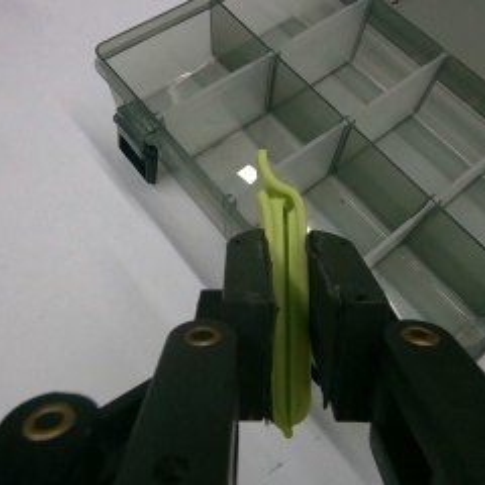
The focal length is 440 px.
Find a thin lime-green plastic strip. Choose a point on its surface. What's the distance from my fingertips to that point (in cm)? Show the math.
Where the fingertips would meet: pixel (284, 267), depth ≈ 11.2 cm
Thin lime-green plastic strip: pixel (277, 201), depth ≈ 8.7 cm
Ahead = object depth - fingertip depth = 8.7 - 11.2 = -2.5 cm
Right of the fingertips ≈ -0.3 cm
Down from the fingertips ≈ -1.5 cm
Straight-line distance = √(ahead² + right² + down²) = √((-2.5)² + (-0.3)² + (-1.5)²) = 2.9 cm
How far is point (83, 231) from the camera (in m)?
0.202
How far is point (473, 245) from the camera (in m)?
0.163
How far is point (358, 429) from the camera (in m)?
0.172
